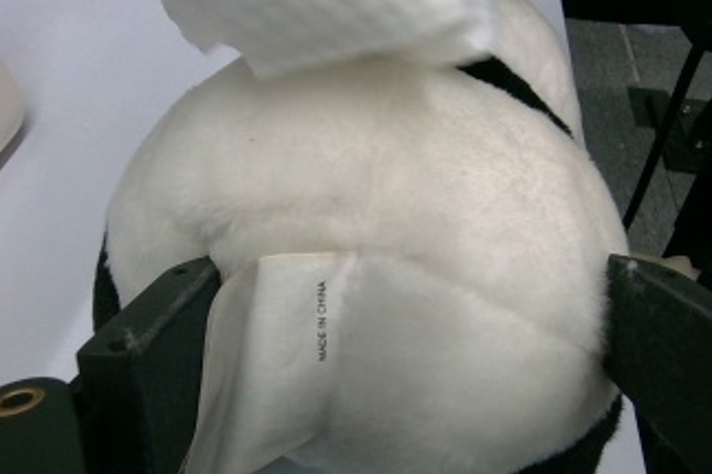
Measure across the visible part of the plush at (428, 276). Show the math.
Real span ≈ 8.5 cm
Edge pixels: (209, 341), (617, 222)
Span in pixels = sqrt((617 - 209)^2 + (341 - 222)^2) = 425 px
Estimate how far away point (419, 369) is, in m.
0.08
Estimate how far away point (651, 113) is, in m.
1.34
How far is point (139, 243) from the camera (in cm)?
9.8
